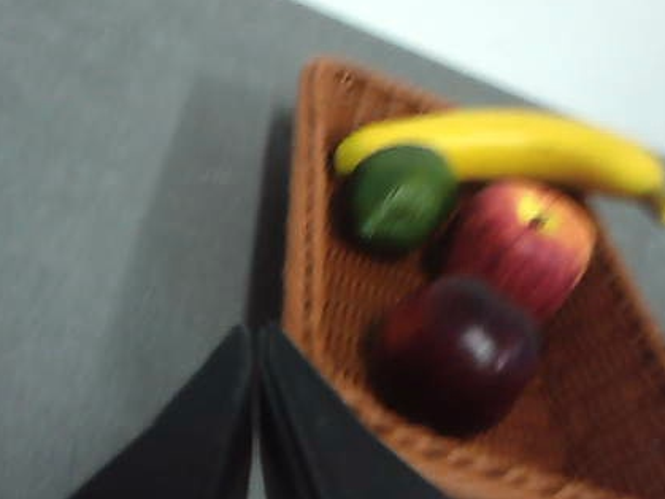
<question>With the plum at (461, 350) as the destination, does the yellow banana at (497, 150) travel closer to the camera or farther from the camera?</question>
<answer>Closer.</answer>
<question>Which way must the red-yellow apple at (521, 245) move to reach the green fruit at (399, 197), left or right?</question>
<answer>Left.</answer>
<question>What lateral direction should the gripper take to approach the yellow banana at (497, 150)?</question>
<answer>Right.</answer>
